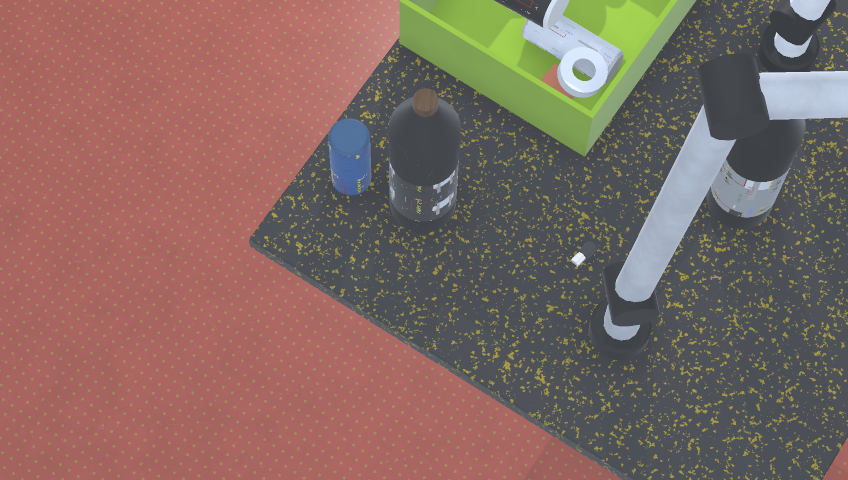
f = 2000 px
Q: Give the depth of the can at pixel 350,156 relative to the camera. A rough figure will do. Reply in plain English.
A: Around 8 ft.
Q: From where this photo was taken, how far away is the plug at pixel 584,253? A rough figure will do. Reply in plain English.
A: That's 9 ft.
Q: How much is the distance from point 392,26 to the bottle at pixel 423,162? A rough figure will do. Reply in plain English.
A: I get 4 ft.
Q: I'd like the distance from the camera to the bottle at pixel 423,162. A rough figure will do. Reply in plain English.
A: Close to 8 ft.
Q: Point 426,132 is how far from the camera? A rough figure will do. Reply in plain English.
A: 8 ft or so.
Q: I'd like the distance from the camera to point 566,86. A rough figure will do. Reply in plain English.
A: Approximately 9 ft.
